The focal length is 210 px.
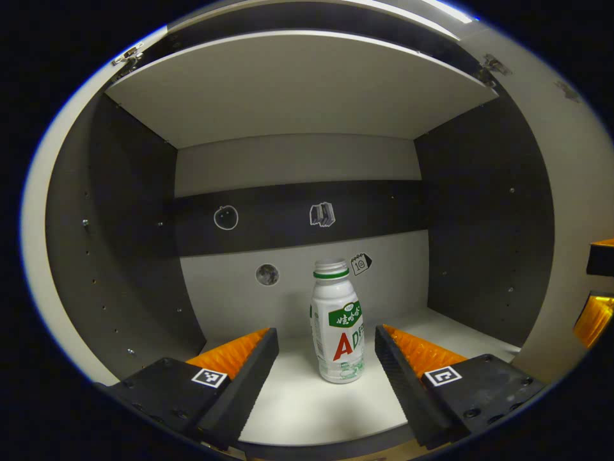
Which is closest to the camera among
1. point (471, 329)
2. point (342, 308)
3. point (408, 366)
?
point (408, 366)

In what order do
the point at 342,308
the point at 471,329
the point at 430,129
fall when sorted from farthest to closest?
the point at 430,129 > the point at 471,329 > the point at 342,308

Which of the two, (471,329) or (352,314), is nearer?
(352,314)

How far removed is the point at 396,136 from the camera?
362 millimetres

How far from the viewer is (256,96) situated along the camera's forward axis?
208 millimetres

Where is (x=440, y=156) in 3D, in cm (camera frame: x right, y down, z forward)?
(24.8, -16.2, 30.4)

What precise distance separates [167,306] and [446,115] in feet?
1.895

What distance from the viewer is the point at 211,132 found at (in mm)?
289

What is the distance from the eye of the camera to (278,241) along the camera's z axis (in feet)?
1.130

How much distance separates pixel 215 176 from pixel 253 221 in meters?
0.118

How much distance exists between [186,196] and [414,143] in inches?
19.08

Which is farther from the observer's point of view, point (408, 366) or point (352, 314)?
point (352, 314)

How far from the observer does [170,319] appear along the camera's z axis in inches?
9.33

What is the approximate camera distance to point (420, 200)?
37.8 centimetres

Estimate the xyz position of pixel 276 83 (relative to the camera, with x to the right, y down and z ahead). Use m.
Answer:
(-0.042, -0.200, 0.185)

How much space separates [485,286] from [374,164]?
12.84 inches

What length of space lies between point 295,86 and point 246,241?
0.912ft

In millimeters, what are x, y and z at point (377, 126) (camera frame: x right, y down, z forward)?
(127, -223, 321)

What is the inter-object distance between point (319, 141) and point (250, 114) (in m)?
0.148

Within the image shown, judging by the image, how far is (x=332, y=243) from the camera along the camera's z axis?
1.175 feet

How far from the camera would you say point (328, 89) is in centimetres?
20.5

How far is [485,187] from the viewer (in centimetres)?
21.5

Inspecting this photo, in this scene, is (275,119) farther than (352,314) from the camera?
Yes
